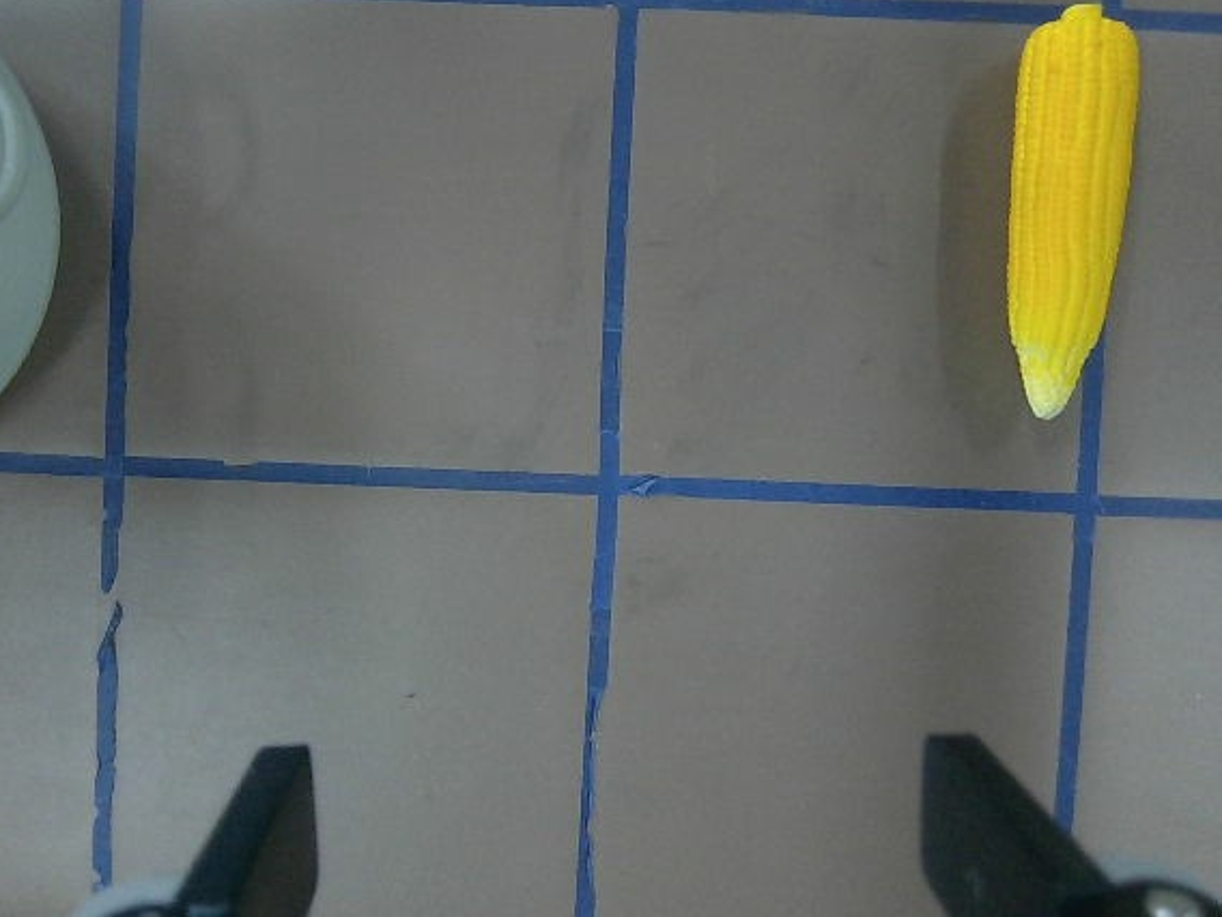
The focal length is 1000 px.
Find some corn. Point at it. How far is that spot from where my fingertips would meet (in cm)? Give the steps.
Where the fingertips would meet: at (612, 763), depth ≈ 16.0 cm
Corn: at (1081, 61), depth ≈ 44.1 cm
Forward = object depth - fingertip depth = 44.1 - 16.0 = 28.1 cm
Right of the fingertips ≈ 22.9 cm
Down from the fingertips ≈ -21.0 cm
Total distance = √(forward² + right² + down²) = √(28.1² + 22.9² + (-21.0)²) = 41.9 cm
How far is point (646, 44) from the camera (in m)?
0.48
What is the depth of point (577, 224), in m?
0.49
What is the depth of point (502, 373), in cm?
49.1
